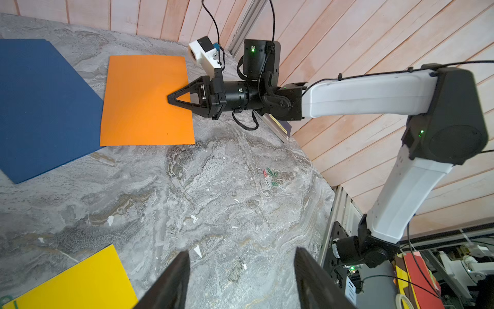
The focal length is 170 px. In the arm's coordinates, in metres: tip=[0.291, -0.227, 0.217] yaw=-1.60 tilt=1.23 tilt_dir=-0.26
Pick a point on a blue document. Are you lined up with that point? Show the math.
Blue document: pixel (40, 106)
Spot straight below the gripper: (157, 289)
Offset right in the picture: about -0.223 m
Offset up in the picture: about 0.191 m
Picture right, in the arm's axes = (cos(yaw), sin(yaw)) = (cos(-1.60), sin(-1.60)) = (-0.029, -1.000)
Picture up, in the arm's axes = (-sin(yaw), cos(yaw)) = (1.000, -0.029)
Move = offset right * picture right + offset up * picture up = -0.223 * (-0.029, -1.000) + 0.191 * (1.000, -0.029) = (0.197, 0.217) m
New position = tip + move = (0.291, -0.227) + (0.197, 0.217) = (0.488, -0.010) m
Distance to move = sqrt(0.197^2 + 0.217^2) = 0.293 m
Lined up (within 0.02 m)? 0.293 >= 0.02, so no
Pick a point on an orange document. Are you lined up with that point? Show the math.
Orange document: pixel (144, 106)
Spot straight below the gripper: (157, 289)
Offset right in the picture: about -0.108 m
Offset up in the picture: about 0.253 m
Picture right, in the arm's axes = (cos(yaw), sin(yaw)) = (cos(-1.60), sin(-1.60)) = (-0.029, -1.000)
Picture up, in the arm's axes = (-sin(yaw), cos(yaw)) = (1.000, -0.029)
Move = offset right * picture right + offset up * picture up = -0.108 * (-0.029, -1.000) + 0.253 * (1.000, -0.029) = (0.256, 0.101) m
New position = tip + move = (0.291, -0.227) + (0.256, 0.101) = (0.547, -0.126) m
Distance to move = sqrt(0.256^2 + 0.101^2) = 0.275 m
Lined up (within 0.02 m)? 0.275 >= 0.02, so no
